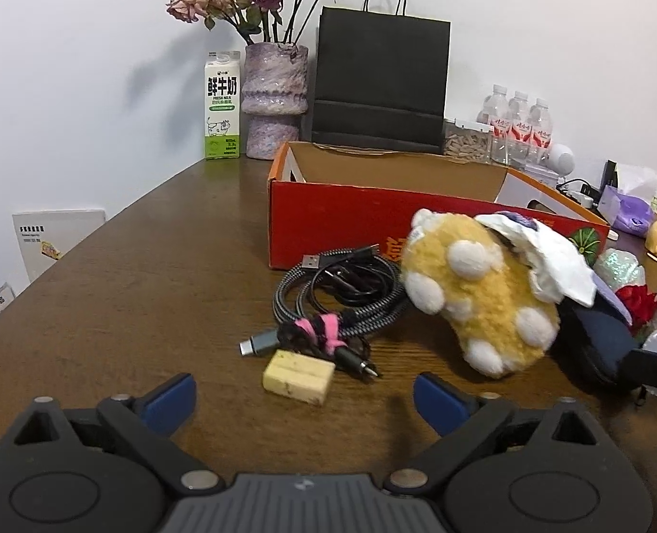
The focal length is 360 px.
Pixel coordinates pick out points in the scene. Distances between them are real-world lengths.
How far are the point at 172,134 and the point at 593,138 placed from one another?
1103 mm

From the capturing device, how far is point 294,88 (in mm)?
629

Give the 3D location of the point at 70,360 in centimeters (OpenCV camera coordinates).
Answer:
(-15.5, 5.5, 16.9)

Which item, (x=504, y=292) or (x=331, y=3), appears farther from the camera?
(x=331, y=3)

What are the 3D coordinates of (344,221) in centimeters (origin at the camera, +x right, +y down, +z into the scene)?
(1.1, -3.2, 24.7)

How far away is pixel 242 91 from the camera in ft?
2.131

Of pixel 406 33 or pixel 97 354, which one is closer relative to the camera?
pixel 97 354

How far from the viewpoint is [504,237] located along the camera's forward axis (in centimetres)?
16.9

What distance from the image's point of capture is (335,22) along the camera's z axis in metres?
0.573

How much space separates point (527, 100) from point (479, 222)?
767 millimetres

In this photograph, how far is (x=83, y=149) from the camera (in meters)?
0.773

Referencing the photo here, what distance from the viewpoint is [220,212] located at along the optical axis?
1.306 feet

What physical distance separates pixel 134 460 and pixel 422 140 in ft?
2.324

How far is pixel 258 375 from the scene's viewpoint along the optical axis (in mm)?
181

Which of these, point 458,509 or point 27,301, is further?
point 27,301

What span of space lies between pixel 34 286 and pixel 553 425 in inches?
13.86

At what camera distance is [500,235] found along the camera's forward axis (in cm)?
17.0

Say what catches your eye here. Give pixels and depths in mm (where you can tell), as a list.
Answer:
- plush toy [475, 298]: 170 mm
- red box [332, 225]: 248 mm
- cables [346, 293]
